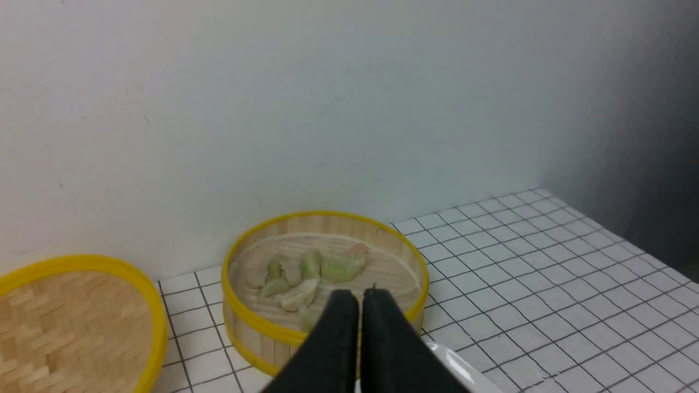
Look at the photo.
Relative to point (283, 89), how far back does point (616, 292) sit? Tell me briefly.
0.127 m, approximately.
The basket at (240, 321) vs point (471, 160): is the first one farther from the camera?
No.
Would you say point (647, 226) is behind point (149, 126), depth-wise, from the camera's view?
Yes.
